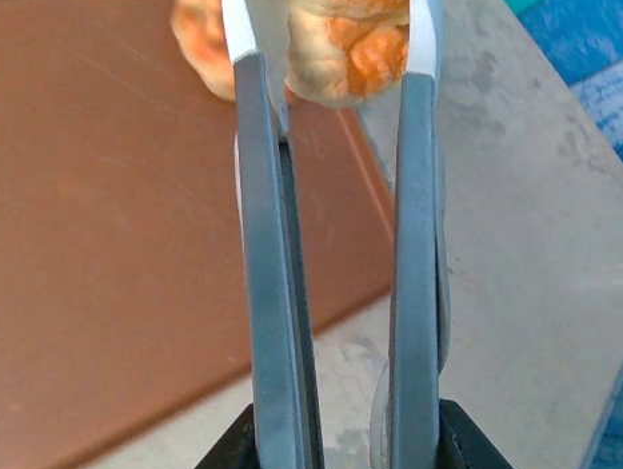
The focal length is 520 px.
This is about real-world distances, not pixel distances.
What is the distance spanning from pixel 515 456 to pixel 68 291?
37.0cm

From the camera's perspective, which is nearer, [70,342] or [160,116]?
[70,342]

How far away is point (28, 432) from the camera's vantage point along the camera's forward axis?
28.5cm

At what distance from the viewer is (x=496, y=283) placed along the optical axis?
1.482 ft

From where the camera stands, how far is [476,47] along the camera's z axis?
0.490m

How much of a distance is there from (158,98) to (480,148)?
0.924 feet

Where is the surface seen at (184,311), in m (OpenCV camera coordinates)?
(-0.079, 0.048, 0.331)

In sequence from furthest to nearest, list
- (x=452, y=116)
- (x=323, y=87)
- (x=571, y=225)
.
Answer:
1. (x=571, y=225)
2. (x=452, y=116)
3. (x=323, y=87)

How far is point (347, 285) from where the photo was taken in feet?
1.258

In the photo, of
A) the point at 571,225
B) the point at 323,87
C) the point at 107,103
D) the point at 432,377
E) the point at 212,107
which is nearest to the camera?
the point at 432,377

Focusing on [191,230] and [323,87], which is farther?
[191,230]

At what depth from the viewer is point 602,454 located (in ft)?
1.704

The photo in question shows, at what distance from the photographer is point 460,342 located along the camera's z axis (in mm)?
423

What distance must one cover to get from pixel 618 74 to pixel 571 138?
0.254 feet

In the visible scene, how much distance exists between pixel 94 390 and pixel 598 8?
53.3 cm

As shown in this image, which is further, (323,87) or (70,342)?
(70,342)

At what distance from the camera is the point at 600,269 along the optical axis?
516 millimetres

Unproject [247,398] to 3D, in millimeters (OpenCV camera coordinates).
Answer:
(-41, 107, 342)

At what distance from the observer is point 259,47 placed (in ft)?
0.383

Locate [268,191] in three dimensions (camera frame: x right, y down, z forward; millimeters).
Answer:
(-7, -8, 95)

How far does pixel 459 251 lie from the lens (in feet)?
1.439

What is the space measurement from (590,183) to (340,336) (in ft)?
1.102

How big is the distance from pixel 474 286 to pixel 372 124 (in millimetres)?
161
